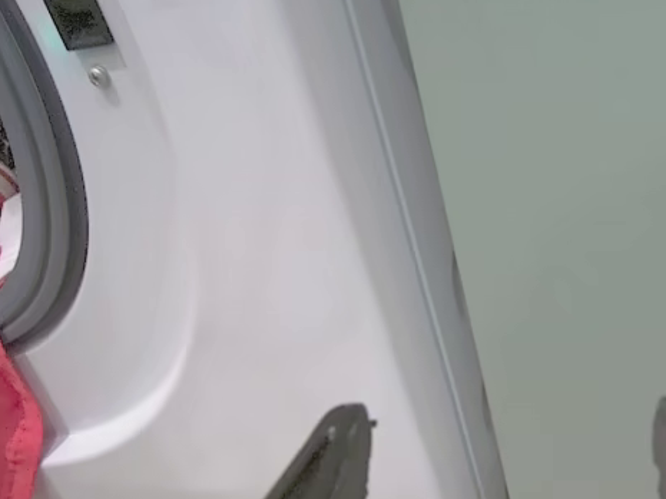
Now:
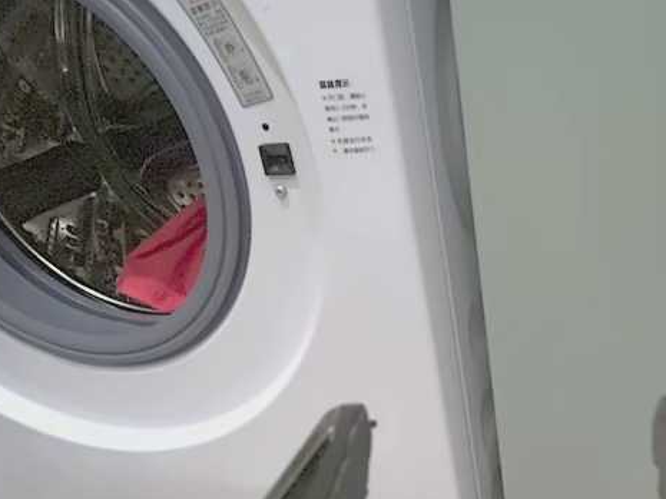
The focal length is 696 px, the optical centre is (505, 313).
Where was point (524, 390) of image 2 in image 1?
[534, 383]
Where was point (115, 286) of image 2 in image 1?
out of view
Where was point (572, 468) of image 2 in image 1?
[614, 488]
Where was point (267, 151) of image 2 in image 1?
[59, 6]
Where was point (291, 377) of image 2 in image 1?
[182, 371]
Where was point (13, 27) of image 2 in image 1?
out of view
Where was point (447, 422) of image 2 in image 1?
[420, 429]
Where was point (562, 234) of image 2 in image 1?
[583, 123]
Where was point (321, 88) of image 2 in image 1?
out of view
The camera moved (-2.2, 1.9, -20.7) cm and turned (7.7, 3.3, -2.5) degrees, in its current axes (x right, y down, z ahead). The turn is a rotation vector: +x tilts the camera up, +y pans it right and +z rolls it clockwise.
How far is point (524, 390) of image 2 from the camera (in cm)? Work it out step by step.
Same point in image 1: (534, 383)
Lens distortion: small
Corrected for the turn = (534, 383) rotated by (-7.7, -3.3, 2.5) degrees = (489, 480)
Parallax in y = 480 - 390 = 90 px
Pixels from centre = 480 - 313 = 167 px
Depth = (focal length * move down - pixels from centre * move ahead) / parallax = (696 * 1.9 - 167 * (-20.7)) / 90 = (1322.4 - (-3456.9)) / 90 = 4779.3 / 90 = 53.1 cm
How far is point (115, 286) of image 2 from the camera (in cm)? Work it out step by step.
Same point in image 1: out of view, so can't triangulate
Depth ~ 69.8 cm
